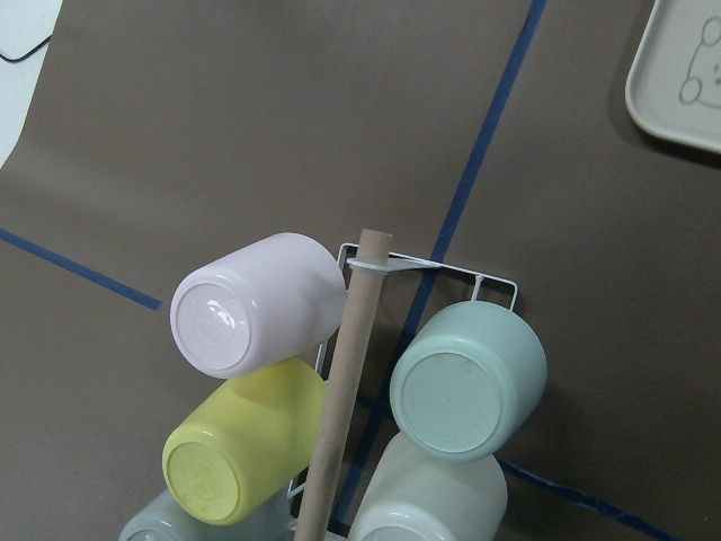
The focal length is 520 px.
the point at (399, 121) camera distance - 39.5 centimeters
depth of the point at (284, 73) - 41.7 centimeters
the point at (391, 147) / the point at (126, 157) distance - 23.4 centimeters
